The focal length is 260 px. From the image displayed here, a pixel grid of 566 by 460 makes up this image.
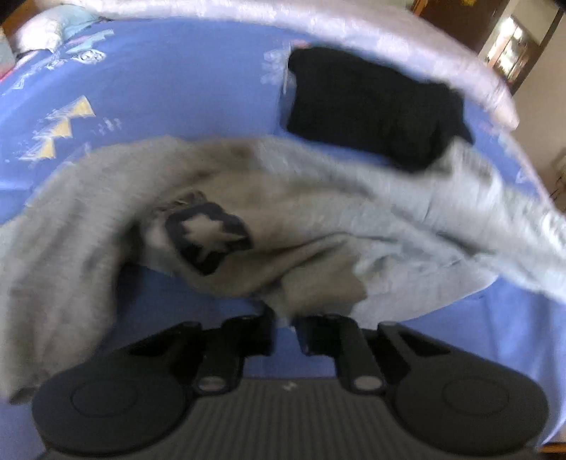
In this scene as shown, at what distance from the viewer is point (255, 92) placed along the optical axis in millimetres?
299

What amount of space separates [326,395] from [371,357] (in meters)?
0.022

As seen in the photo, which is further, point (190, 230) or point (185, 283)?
point (185, 283)

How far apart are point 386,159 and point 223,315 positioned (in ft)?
0.782

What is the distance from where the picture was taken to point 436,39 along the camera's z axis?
63.4 cm

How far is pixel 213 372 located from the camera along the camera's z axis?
0.063 metres

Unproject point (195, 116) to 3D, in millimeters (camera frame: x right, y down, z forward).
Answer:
(-102, -137, 250)

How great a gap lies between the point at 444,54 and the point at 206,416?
2.946 ft

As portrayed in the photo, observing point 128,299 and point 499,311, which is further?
point 499,311

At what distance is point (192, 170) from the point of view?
0.147 m

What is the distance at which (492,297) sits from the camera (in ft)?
0.732

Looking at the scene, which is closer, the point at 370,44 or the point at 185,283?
the point at 185,283

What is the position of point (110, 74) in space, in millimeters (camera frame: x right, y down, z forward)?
(-272, -256, 267)

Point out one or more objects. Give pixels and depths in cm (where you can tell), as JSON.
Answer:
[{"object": "grey pants", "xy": [300, 219]}, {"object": "folded black garment", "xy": [371, 106], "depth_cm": 25.4}, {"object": "blue bed sheet", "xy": [177, 81], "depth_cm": 28.0}]

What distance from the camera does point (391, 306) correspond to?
17.2 centimetres

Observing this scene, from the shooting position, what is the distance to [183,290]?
0.524ft

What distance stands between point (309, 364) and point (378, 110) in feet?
0.854

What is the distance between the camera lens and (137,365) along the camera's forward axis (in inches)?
2.38
